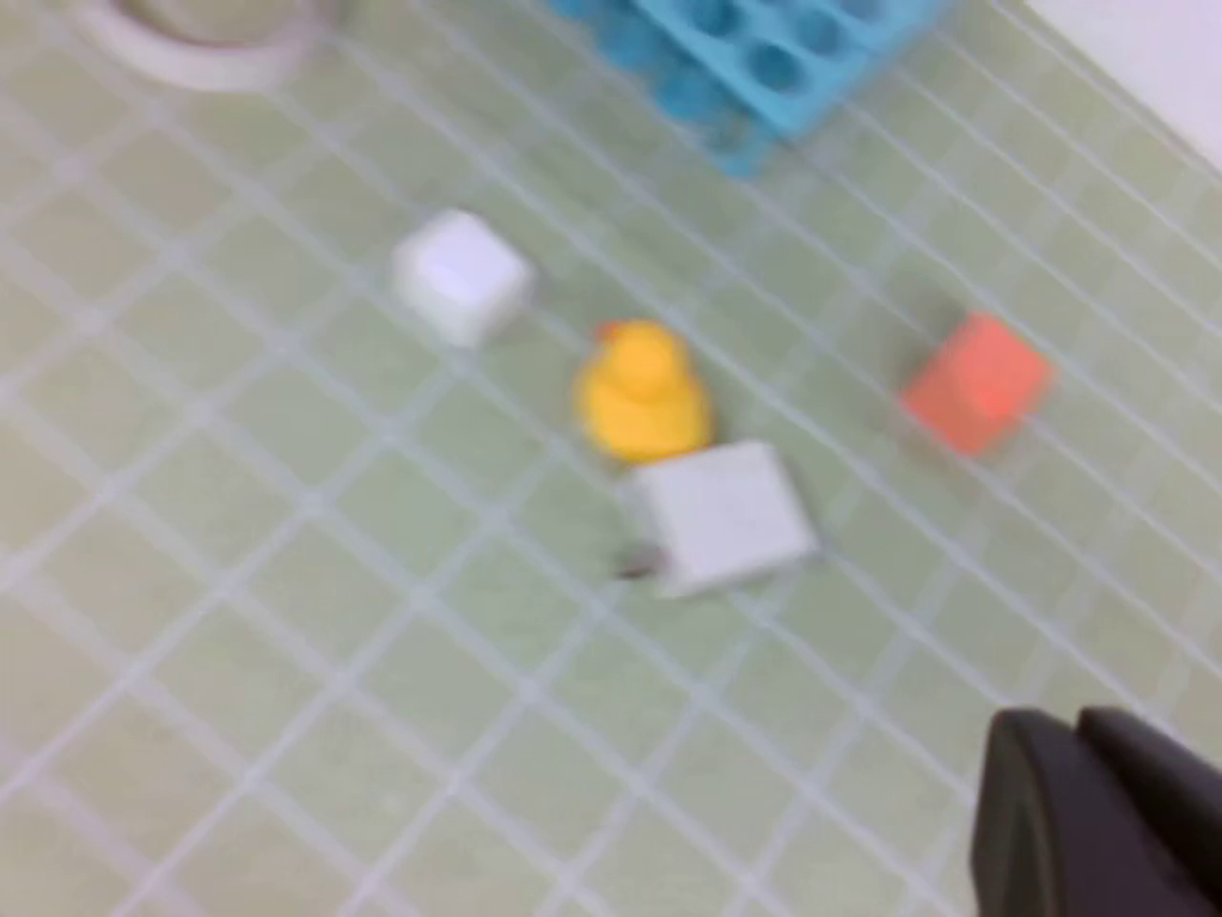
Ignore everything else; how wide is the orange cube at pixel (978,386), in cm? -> around 5.1 cm
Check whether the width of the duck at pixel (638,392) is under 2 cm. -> no
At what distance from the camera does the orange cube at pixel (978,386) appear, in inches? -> around 18.2 in
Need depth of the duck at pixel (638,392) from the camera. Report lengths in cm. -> around 42.2 cm
